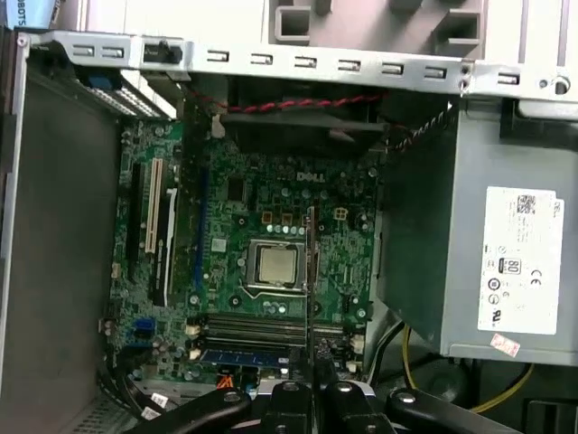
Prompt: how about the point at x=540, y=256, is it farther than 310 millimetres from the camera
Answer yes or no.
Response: no

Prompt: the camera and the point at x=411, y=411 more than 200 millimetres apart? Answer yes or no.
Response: no

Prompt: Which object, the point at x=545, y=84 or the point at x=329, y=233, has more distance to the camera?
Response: the point at x=329, y=233

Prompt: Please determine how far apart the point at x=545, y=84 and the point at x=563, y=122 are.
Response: 22 millimetres

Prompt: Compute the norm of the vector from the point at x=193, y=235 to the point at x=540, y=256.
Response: 247 millimetres

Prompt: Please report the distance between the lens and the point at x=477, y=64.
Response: 179 millimetres

